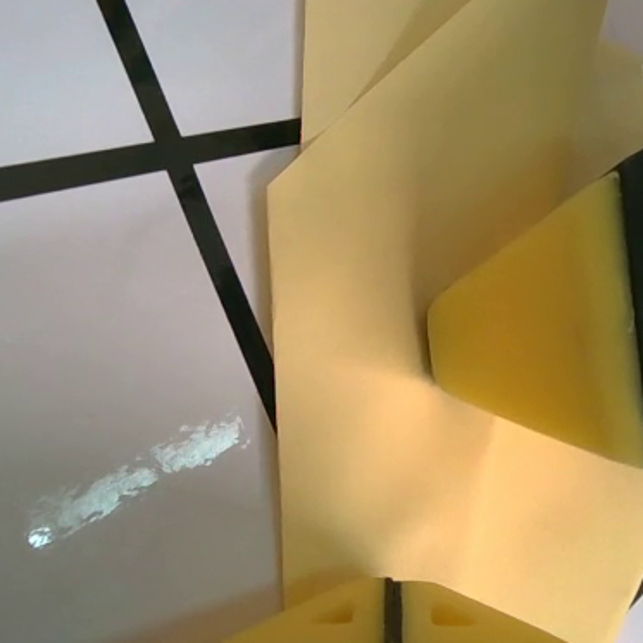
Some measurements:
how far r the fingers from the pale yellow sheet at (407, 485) 2.0 cm
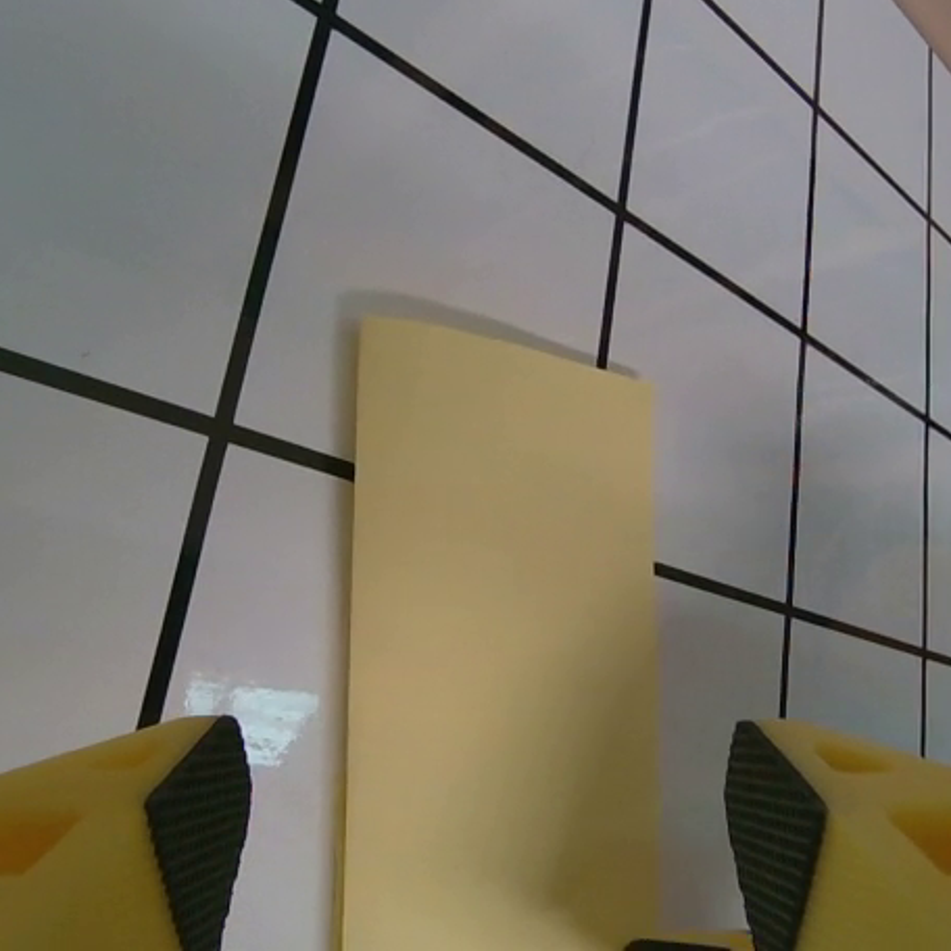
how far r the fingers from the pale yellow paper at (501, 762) 10.6 cm
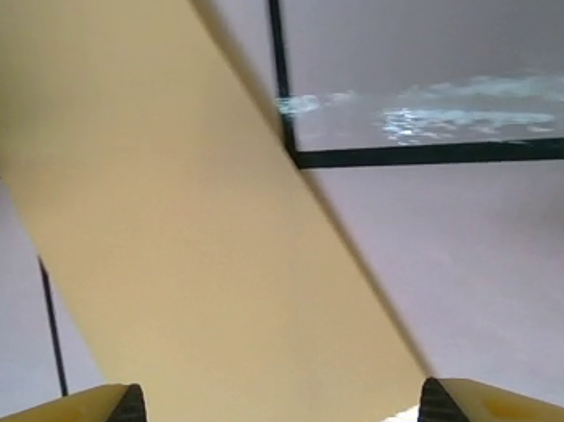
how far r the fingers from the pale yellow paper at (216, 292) 7.5 cm
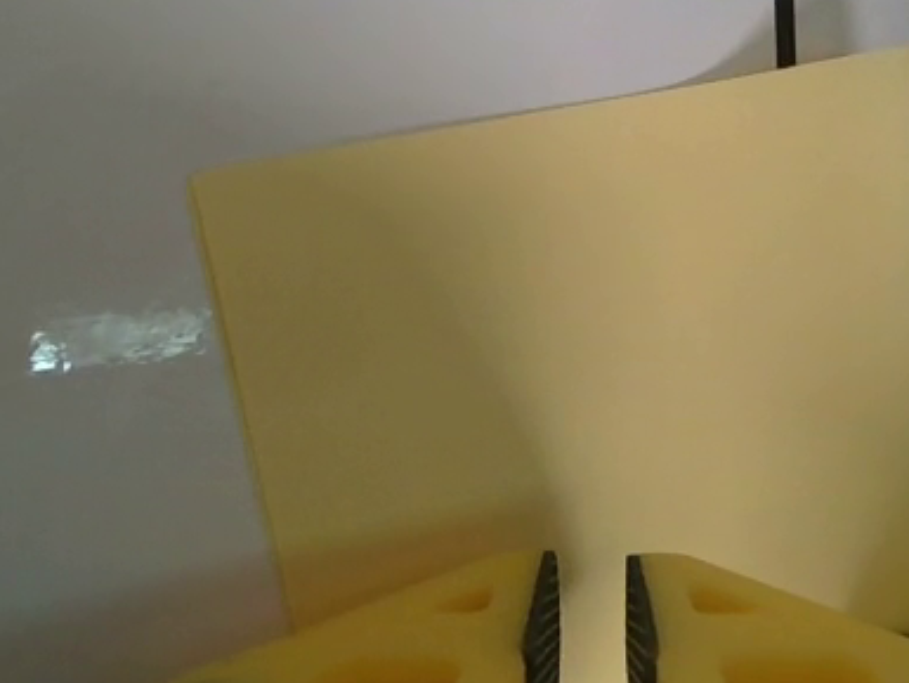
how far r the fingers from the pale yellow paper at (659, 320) 3.1 cm
